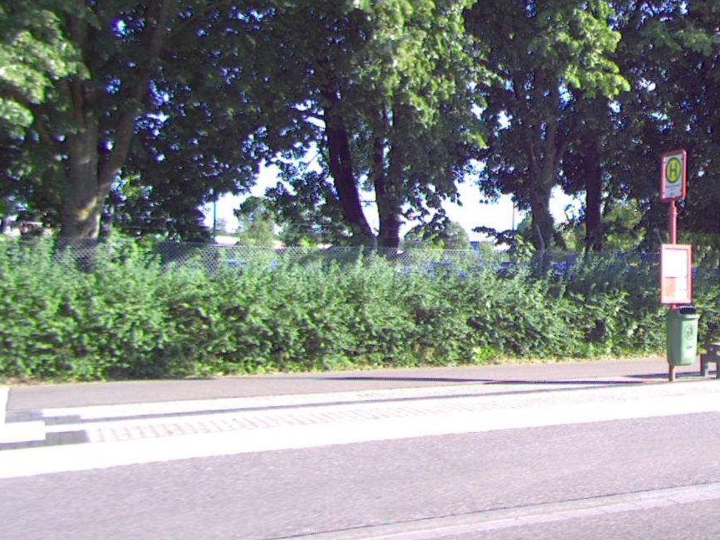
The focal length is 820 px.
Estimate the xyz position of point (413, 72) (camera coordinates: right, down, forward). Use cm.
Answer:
(77, -270, 1179)

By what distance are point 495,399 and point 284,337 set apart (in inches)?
172

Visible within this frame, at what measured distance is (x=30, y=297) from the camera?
11232 mm

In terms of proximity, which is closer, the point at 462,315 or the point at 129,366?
the point at 129,366

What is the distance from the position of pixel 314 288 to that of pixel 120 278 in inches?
100

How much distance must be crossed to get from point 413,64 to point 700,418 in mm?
6140

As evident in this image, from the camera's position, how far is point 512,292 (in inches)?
520

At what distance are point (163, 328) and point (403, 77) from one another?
15.1 ft

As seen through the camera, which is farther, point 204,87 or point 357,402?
point 204,87

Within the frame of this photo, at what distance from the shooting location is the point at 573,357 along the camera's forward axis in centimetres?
1286

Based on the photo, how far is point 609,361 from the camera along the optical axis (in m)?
12.2

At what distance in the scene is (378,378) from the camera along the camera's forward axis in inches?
414

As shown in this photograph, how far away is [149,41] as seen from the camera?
559 inches

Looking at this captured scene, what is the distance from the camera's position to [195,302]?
1160cm

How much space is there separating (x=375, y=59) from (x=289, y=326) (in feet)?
12.6

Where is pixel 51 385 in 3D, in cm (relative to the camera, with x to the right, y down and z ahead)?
(-343, 126, 1034)

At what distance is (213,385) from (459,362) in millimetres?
3865

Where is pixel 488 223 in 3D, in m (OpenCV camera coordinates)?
(2.84, -0.99, 18.08)

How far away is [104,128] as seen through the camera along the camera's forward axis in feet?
47.2

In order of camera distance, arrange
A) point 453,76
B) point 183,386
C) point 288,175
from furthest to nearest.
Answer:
point 288,175
point 453,76
point 183,386

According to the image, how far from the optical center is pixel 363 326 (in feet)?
41.4

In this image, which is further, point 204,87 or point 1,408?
point 204,87

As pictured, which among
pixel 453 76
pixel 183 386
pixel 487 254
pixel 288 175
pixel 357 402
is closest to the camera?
pixel 357 402
